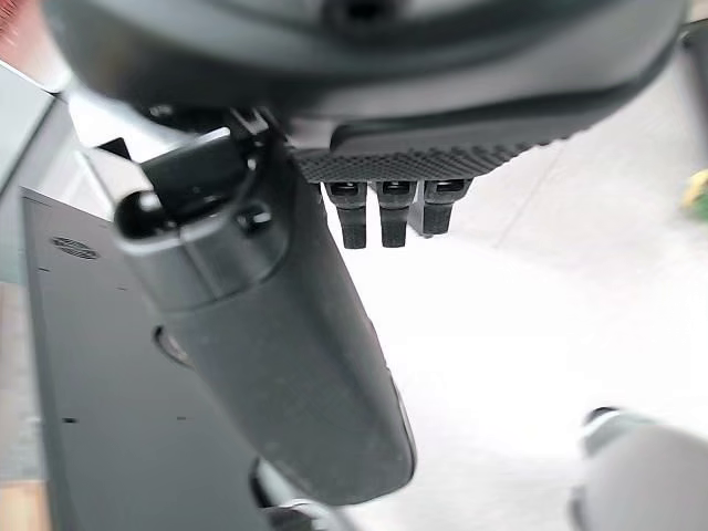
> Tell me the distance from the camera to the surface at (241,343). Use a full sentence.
From the viewpoint of this photo, the surface at (241,343) is 5.7 centimetres away.
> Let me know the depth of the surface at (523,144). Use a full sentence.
Looking through the camera, the surface at (523,144) is about 6.2 centimetres away.
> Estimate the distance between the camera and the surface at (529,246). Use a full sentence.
The camera depth at the surface at (529,246) is 51.4 centimetres.
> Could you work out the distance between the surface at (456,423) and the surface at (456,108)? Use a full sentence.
The 3D distance between the surface at (456,423) and the surface at (456,108) comes to 53.7 centimetres.
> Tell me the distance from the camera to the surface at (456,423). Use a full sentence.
Judging by eye, the surface at (456,423) is 50.4 centimetres from the camera.
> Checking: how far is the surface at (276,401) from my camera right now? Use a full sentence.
From the viewpoint of this photo, the surface at (276,401) is 6.3 centimetres away.
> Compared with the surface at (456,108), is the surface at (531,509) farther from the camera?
yes
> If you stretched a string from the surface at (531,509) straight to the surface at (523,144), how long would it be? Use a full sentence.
The segment joining the surface at (531,509) and the surface at (523,144) has a length of 52.8 centimetres.
